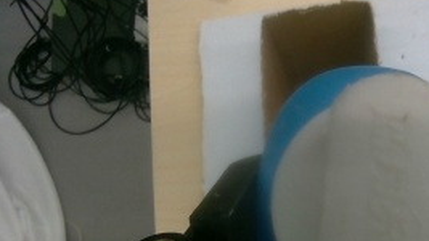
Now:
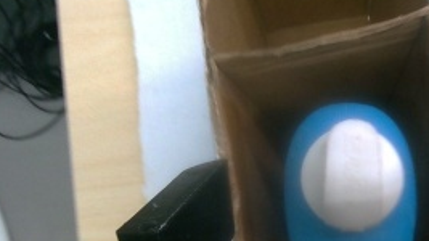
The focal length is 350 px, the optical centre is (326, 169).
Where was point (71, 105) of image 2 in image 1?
[154, 124]
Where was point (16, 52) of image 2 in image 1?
[81, 61]
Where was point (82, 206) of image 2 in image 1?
[159, 195]
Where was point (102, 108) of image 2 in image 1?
[176, 128]
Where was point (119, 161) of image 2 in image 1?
[186, 165]
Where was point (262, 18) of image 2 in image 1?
[291, 77]
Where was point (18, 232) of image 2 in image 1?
[71, 213]
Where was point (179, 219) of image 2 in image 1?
on the gripper
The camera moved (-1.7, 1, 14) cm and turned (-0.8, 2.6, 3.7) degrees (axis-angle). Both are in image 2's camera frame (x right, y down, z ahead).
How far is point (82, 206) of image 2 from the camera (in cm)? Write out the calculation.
Match in image 1: (159, 195)
Lens distortion: small
With the camera's turn undone = (159, 195) rotated by (0.8, -2.6, -3.7) degrees = (141, 202)
Parallax in x = 141 - 82 = 59 px
Pixels from centre = 141 - 326 = -185 px
Depth = (focal length × move right - pixels from centre × move ahead) / parallax = (350 × (-1.7) - (-185) × 14) / 59 = (-595 - (-2590)) / 59 = 1995 / 59 = 33.8 cm
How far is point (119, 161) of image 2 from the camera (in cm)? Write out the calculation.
Match in image 1: (186, 165)
Lens distortion: small
With the camera's turn undone = (186, 165) rotated by (0.8, -2.6, -3.7) degrees = (167, 170)
Parallax in x = 167 - 119 = 48 px
Pixels from centre = 167 - 326 = -159 px
Depth = (focal length × move right - pixels from centre × move ahead) / parallax = (350 × (-1.7) - (-159) × 14) / 48 = (-595 - (-2226)) / 48 = 1631 / 48 = 34.0 cm
